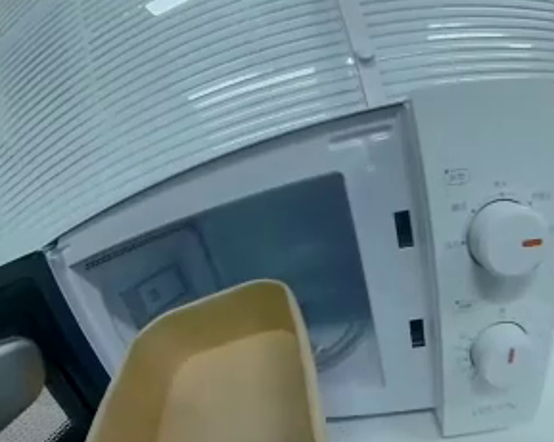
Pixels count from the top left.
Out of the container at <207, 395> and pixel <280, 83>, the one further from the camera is pixel <280, 83>.
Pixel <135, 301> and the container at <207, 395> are 265mm apart.
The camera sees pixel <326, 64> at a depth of 486mm.
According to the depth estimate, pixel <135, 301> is 365mm from the camera.
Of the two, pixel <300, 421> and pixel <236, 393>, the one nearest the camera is pixel <300, 421>.
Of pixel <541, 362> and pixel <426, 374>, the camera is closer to pixel <541, 362>.
